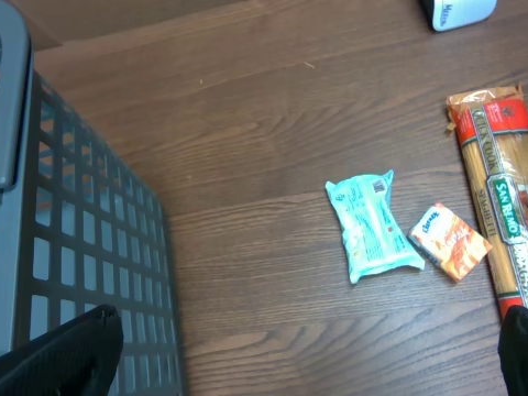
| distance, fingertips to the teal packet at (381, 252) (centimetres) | 31 |
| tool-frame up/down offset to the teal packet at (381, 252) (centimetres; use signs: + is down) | 15 |
